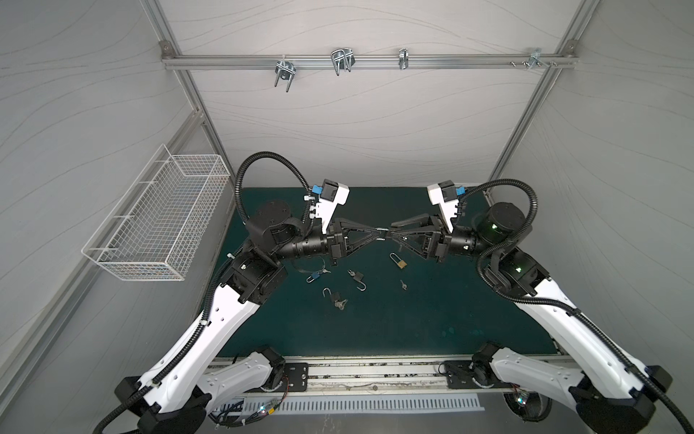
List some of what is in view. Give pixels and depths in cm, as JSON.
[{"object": "brass padlock", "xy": [400, 262], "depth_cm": 98.0}, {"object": "black padlock open shackle", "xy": [358, 276], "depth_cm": 94.8}, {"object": "black padlock with keys", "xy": [335, 297], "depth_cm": 89.8}, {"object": "aluminium base rail", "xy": [288, 370], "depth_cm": 76.1}]
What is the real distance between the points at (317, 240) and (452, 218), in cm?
26.1
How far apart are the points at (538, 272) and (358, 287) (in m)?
0.576
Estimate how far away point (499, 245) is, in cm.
46.2
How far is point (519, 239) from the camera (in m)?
0.425
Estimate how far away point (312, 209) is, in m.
0.470
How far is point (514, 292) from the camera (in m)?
0.461
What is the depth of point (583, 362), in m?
0.430
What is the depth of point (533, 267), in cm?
47.5
